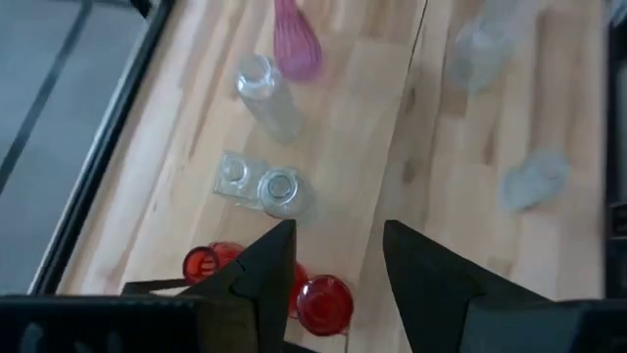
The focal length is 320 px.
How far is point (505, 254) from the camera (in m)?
0.41
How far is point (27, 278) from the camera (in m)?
1.40
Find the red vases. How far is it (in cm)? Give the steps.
Position in the image: (323, 304)
Edges: (296, 305), (353, 305)
Apparent size = 353 - 296 = 57 px
True size: about 4.8 cm
Distance from the camera = focal length * true size / apparent size = 320 * 4.8 / 57 = 26.9 cm
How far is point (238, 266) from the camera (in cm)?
7.1
